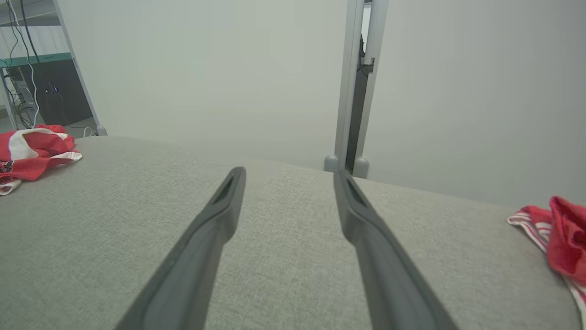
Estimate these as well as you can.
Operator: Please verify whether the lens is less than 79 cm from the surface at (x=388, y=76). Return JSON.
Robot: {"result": true}
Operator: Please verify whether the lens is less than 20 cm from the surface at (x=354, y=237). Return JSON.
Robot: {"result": true}
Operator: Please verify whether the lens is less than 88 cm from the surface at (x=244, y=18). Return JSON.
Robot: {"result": true}
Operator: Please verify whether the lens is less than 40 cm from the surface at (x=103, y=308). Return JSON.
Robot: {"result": true}
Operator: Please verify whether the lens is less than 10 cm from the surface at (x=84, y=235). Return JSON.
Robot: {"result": false}
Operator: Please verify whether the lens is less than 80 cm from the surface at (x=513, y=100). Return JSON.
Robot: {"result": true}
